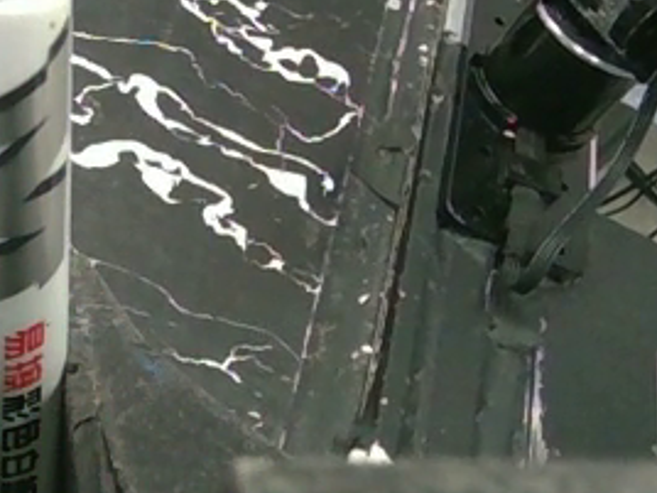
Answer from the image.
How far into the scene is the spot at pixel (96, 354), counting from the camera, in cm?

about 10.1 cm

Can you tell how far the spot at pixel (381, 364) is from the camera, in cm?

about 45.7 cm

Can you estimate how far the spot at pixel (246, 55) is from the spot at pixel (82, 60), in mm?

about 86 mm

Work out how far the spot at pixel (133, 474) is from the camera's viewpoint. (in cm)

about 7.4 cm

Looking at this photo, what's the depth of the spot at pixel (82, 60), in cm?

about 47.0 cm

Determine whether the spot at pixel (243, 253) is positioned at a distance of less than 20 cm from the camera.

nope

